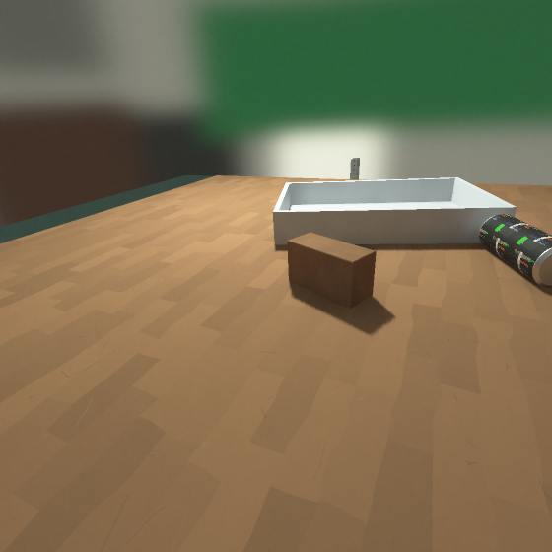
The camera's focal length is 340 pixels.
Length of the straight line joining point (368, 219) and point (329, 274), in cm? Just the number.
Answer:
19.2
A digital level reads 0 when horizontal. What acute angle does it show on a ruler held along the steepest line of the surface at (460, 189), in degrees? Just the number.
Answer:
90
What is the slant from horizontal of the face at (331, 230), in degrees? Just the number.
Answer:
90
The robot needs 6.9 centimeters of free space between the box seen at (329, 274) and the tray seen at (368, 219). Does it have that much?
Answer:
Yes
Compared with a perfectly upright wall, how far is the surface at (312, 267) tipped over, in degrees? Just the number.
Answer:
0
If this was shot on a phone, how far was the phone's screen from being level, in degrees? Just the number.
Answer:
64
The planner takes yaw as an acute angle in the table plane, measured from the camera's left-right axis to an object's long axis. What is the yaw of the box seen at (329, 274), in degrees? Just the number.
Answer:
49
